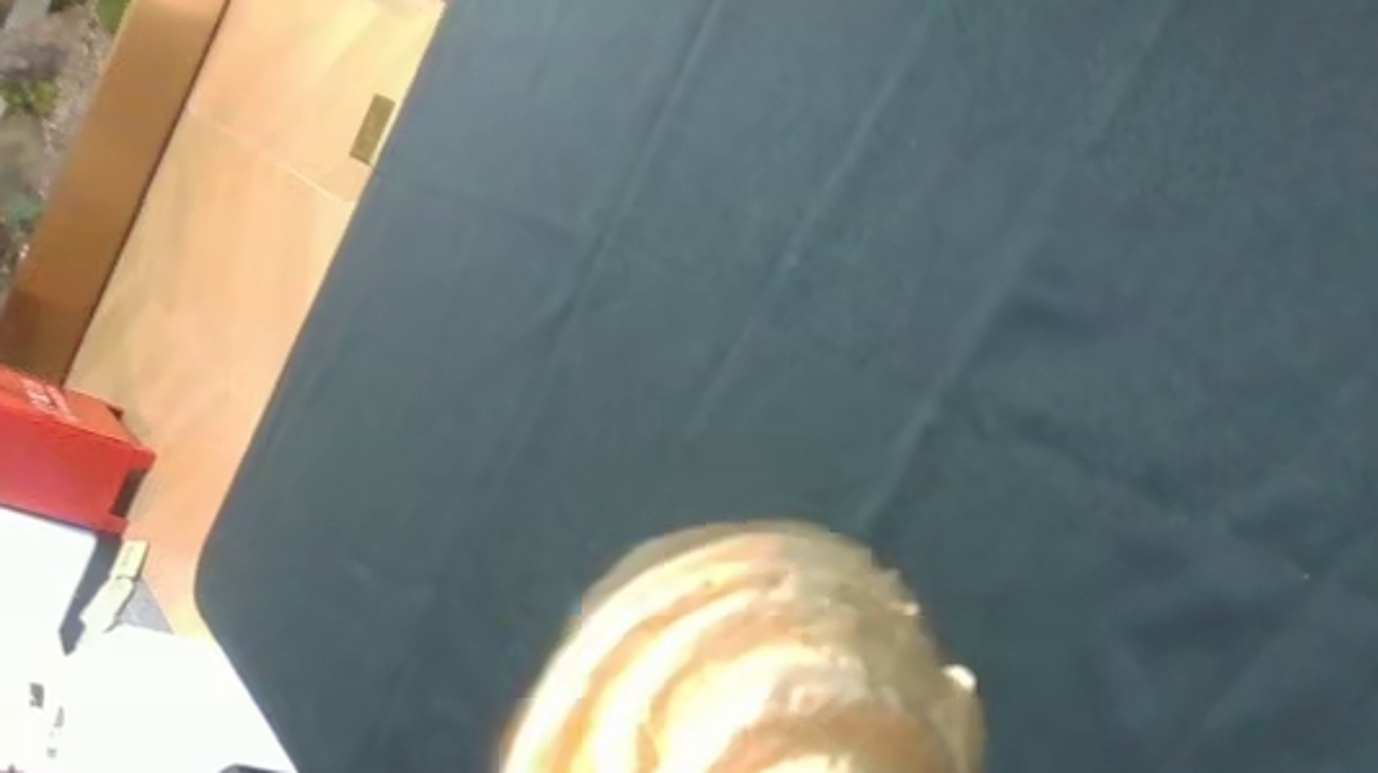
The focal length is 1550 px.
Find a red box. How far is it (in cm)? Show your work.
Location: (11, 453)
Opposite edges: (5, 506), (43, 380)
Size in pixels = √((43 - 5)² + (506 - 380)²) = 132 px
True size ≈ 26.6 cm
Depth = focal length · true size / size in pixels = 1550 · 26.6 / 132 = 312.3 cm
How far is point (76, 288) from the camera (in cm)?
344.0
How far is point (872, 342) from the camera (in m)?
0.407
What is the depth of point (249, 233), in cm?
293.3
